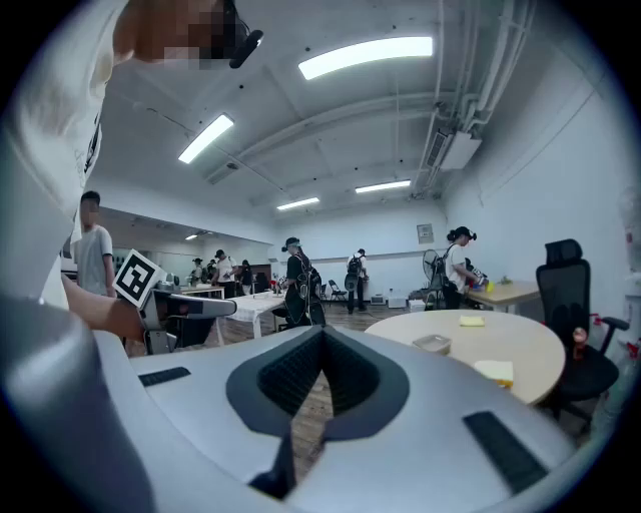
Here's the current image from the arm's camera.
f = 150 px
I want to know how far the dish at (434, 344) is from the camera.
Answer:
about 0.49 m
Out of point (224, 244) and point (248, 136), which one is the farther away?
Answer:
point (224, 244)
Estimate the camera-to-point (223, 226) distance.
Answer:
about 3.52 m
